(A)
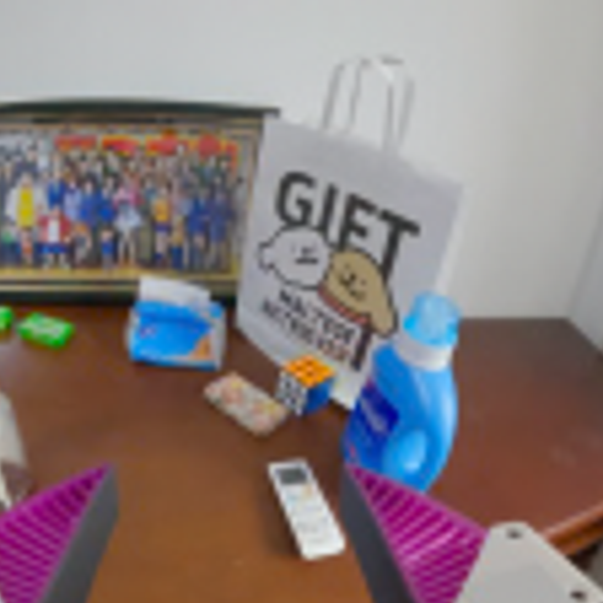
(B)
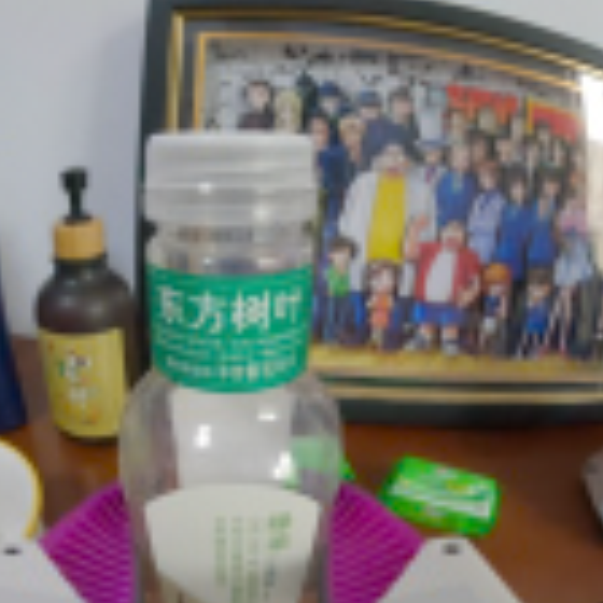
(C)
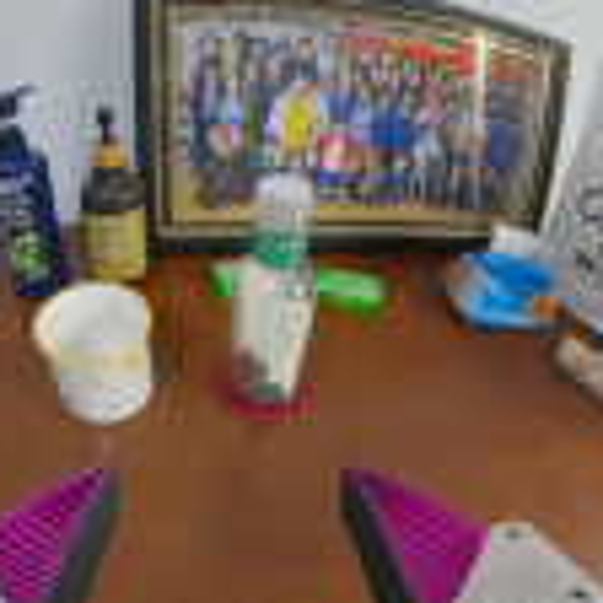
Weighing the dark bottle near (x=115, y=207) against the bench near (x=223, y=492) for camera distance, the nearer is the bench.
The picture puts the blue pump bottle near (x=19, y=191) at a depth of thirty-nine centimetres.
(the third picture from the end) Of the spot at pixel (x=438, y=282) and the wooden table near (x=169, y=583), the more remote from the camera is the spot at pixel (x=438, y=282).
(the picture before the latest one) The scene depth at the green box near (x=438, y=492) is twenty-nine centimetres.
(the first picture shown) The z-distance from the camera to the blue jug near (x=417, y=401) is forty-four centimetres.
